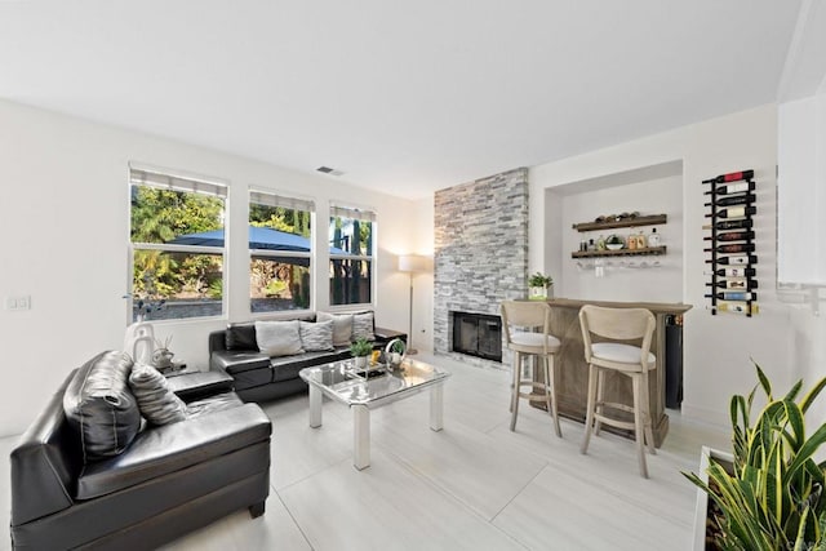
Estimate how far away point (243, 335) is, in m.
3.44
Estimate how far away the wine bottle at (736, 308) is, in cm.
263.9
